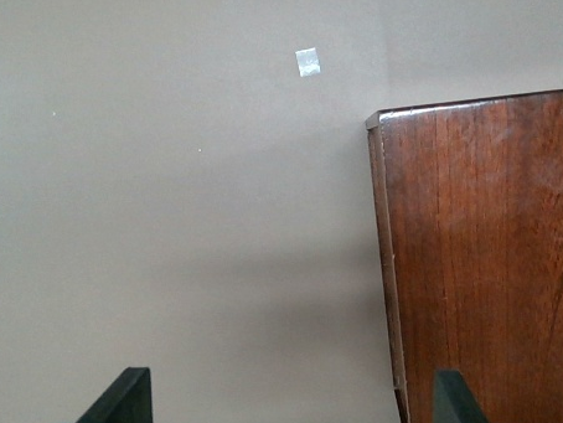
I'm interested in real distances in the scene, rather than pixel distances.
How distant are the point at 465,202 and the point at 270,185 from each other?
274 millimetres

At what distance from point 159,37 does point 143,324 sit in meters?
0.353

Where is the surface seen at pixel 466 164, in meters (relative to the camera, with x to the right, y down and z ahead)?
(0.140, -0.036, 0.352)

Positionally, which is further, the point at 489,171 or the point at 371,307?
the point at 371,307

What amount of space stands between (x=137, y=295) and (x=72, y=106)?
0.245 metres

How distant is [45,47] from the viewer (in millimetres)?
589

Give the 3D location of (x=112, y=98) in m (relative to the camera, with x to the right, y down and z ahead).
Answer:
(-0.201, -0.135, 0.589)

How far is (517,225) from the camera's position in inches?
13.93

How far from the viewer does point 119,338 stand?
635mm

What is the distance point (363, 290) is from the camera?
1.930ft

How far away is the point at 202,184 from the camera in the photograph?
592 mm

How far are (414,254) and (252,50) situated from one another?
1.066 feet

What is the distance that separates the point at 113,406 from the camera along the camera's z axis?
132 mm

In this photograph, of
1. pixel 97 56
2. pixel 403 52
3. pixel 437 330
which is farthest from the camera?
pixel 97 56

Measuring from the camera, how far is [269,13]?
55.2cm

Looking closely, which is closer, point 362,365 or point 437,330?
point 437,330

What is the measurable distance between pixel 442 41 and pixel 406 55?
0.044 metres

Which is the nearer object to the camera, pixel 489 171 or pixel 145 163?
pixel 489 171

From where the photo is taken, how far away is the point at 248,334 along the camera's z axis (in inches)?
24.18

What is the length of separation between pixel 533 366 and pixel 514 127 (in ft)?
0.626

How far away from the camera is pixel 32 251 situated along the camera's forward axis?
63.1cm

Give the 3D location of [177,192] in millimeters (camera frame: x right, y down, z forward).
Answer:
(-125, -23, 597)

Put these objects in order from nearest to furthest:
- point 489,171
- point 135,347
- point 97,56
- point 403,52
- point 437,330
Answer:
point 489,171 → point 437,330 → point 403,52 → point 97,56 → point 135,347
